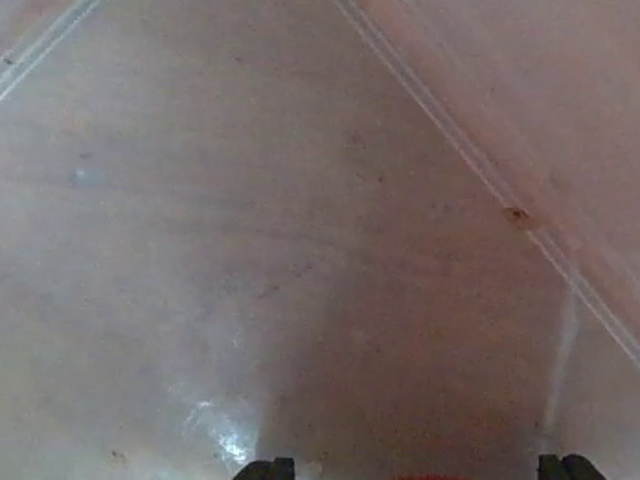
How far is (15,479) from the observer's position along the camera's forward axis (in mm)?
105

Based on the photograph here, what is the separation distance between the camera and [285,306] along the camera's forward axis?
93mm

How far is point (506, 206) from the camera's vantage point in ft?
0.280

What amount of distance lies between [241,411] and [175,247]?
2.4 cm

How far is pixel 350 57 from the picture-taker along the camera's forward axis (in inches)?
3.26

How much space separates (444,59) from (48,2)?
0.046 m

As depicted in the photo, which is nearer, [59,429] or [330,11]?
[330,11]

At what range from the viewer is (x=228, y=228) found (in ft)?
0.297

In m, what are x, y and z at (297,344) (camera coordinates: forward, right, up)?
(0.094, -0.003, -0.014)

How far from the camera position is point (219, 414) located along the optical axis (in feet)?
0.322

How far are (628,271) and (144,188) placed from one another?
0.198 feet

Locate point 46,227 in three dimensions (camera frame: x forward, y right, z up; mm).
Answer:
(94, -34, 2)

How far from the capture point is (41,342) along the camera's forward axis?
0.098 m

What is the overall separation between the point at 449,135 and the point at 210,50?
1.16 inches

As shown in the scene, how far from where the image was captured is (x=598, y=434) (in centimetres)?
9.2

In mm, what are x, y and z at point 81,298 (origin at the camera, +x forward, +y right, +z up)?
(96, -30, -8)

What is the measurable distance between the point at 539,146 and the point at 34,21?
0.198 feet

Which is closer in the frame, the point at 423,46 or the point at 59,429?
the point at 423,46

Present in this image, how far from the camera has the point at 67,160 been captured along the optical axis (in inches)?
3.57
